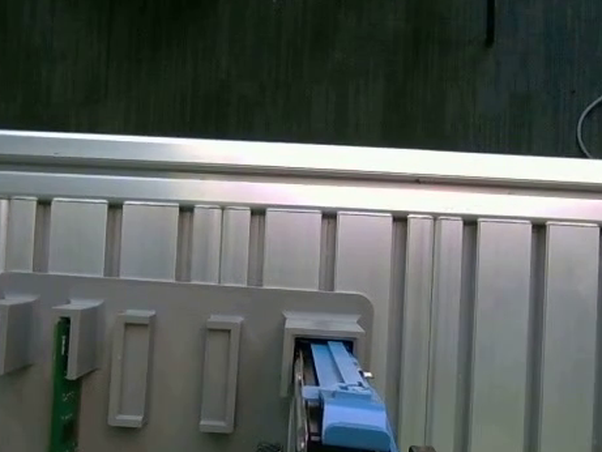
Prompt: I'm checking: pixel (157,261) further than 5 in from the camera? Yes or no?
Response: yes

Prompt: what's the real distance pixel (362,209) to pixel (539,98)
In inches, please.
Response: roughly 40 in

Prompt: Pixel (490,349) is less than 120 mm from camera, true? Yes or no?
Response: no

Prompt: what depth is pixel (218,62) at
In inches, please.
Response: roughly 44 in

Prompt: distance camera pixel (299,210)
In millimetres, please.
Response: roughly 284 mm

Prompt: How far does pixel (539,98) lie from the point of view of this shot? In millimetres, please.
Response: roughly 1118 mm

